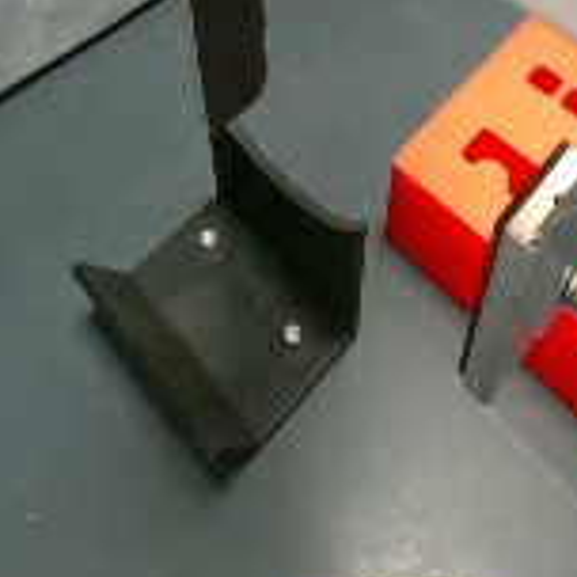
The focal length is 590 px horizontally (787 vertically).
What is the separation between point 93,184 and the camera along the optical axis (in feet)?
1.342

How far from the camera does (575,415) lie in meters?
0.317

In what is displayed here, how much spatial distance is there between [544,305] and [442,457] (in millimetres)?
208

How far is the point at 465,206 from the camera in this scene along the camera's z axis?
0.323 metres

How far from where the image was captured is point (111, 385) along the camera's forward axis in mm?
336

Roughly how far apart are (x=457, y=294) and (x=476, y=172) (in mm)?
54

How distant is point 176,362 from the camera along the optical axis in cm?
31.6

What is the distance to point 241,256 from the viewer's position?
36.7 cm

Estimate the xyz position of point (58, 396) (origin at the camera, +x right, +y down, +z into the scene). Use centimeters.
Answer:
(-12.7, 4.5, 33.4)

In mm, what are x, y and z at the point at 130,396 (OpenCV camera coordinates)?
(-87, 45, 332)

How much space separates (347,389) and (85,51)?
11.84 inches

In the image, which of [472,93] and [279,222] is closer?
[279,222]

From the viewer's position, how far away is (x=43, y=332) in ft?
1.162

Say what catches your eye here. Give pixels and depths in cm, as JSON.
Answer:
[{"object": "dark fixture", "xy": [225, 316], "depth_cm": 34.7}]

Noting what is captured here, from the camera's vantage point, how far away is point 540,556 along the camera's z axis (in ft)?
0.924

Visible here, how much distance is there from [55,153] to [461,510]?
0.322 meters

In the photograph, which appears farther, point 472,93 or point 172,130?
point 172,130

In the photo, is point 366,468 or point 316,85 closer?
point 366,468
